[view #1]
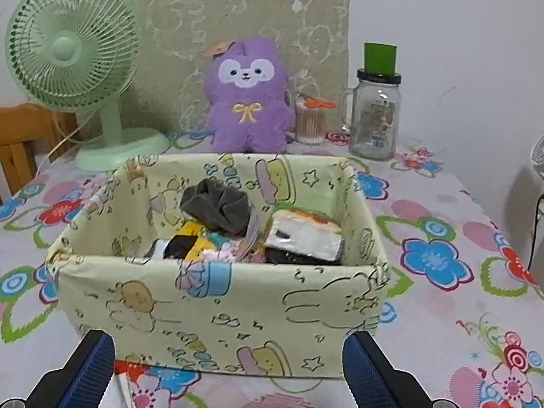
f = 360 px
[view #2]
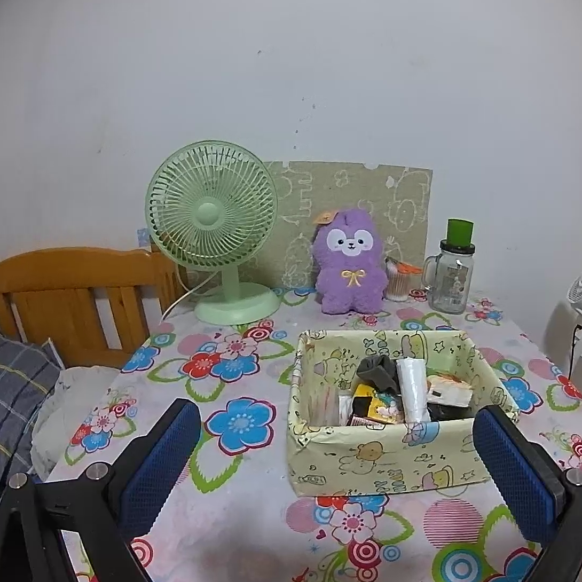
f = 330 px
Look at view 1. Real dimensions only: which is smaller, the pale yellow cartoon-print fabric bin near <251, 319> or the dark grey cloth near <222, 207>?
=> The dark grey cloth
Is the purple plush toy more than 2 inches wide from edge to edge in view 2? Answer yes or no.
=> Yes
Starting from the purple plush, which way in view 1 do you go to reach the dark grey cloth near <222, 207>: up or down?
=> Down
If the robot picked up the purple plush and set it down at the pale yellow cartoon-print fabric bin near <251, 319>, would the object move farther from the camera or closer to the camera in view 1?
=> Closer
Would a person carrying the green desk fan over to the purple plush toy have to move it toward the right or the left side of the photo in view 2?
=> Right
